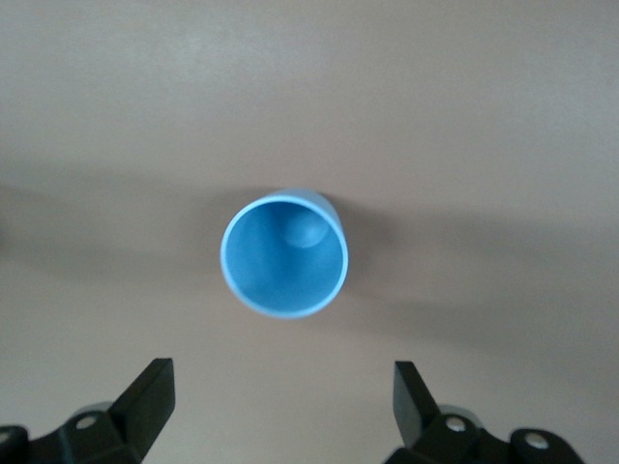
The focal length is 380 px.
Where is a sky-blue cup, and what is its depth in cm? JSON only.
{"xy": [284, 250], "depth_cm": 31.7}
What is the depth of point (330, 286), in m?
0.239
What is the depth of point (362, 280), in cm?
33.6
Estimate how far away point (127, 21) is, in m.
0.293
